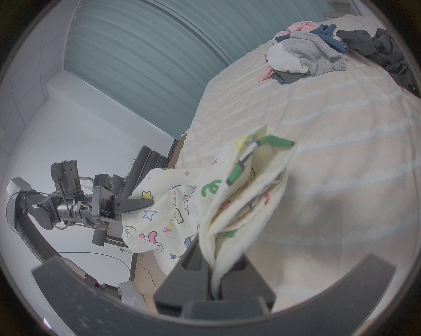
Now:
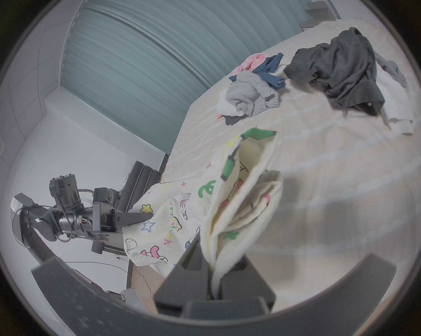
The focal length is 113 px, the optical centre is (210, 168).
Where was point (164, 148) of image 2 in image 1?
[173, 133]
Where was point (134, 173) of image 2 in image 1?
[141, 159]
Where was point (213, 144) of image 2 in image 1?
[268, 104]
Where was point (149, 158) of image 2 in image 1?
[157, 143]
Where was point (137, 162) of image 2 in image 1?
[144, 147]
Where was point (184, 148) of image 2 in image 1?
[211, 118]
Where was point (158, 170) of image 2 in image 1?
[166, 156]
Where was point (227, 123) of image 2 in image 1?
[282, 82]
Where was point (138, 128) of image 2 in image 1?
[147, 110]
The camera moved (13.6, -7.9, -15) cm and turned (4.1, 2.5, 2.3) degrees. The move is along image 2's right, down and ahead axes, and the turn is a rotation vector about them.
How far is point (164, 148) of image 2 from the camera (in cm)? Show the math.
In image 1: (173, 133)
Lens distortion: small
Corrected for the turn = (173, 133) rotated by (-4.1, -2.5, -2.3) degrees = (167, 143)
Shift in y = 143 - 148 = -5 px, too small to triangulate
Estimated depth ~ 226.9 cm
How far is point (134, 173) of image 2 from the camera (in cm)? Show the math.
In image 1: (141, 159)
Lens distortion: too large to triangulate
Estimated depth ~ 176.0 cm
